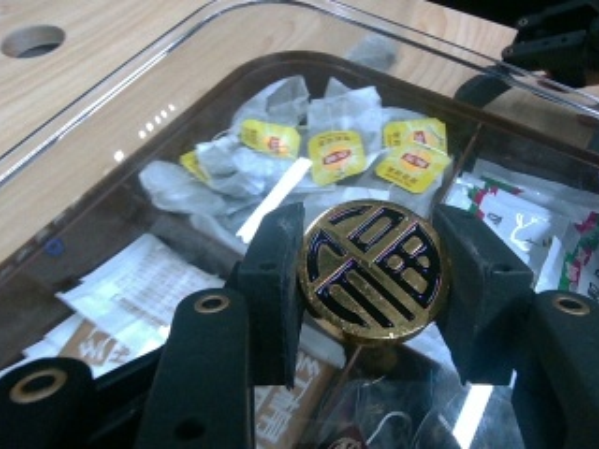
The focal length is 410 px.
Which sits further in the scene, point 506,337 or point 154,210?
point 154,210

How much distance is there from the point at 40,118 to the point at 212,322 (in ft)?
0.992

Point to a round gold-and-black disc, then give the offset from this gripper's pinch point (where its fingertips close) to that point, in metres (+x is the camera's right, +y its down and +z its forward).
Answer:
(373, 270), offset (-0.001, 0.003, -0.022)

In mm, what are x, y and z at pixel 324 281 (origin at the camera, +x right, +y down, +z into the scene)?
(6, 13, 89)

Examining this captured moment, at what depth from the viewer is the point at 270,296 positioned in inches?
2.92

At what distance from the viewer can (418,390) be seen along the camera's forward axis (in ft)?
0.473

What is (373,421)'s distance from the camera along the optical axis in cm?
14.2

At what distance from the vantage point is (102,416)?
0.065 m

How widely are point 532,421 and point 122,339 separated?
15.3cm

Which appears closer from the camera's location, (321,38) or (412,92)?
(412,92)

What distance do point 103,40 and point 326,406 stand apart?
1.151 ft

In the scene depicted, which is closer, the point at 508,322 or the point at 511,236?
the point at 508,322

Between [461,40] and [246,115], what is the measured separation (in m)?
0.230

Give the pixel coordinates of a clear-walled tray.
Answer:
[118,120]

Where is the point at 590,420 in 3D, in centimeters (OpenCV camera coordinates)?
(3.6, 2.4, 4.8)

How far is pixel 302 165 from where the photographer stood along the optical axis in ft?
0.655

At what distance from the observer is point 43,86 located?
12.61 inches

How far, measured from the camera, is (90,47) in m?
0.349

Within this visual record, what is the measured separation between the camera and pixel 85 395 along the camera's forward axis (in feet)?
0.195
